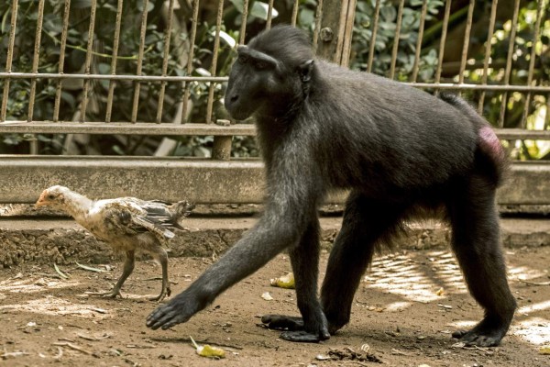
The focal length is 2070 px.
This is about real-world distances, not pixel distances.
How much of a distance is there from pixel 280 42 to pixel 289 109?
390 mm

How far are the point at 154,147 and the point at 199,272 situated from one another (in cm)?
482

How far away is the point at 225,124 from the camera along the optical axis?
16234 millimetres

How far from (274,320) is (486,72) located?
5.20 m

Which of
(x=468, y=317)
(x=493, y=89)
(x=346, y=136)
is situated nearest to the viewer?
(x=346, y=136)

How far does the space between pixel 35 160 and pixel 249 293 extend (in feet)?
6.36

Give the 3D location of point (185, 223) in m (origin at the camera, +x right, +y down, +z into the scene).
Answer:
(-0.68, 0.30, 15.74)

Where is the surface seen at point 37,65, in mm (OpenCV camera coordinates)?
(-1687, -835, 14664)

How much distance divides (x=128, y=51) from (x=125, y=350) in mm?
7969

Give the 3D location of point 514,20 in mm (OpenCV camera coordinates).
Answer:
(2000, -1357, 17250)

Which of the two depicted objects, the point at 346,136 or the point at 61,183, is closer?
the point at 346,136

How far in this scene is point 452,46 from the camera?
21.8 metres

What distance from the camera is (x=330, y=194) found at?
12.1 m

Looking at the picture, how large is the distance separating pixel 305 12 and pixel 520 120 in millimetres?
4532

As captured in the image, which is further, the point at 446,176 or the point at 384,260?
the point at 384,260

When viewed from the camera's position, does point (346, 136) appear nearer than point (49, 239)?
Yes

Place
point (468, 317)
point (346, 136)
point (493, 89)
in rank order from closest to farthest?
point (346, 136)
point (468, 317)
point (493, 89)

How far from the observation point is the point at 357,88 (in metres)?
12.3

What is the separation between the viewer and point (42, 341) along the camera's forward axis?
10602 millimetres

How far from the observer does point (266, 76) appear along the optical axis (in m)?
11.8

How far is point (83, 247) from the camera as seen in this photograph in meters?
14.9

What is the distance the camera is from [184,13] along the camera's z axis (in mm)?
18984

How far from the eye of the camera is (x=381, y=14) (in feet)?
63.6
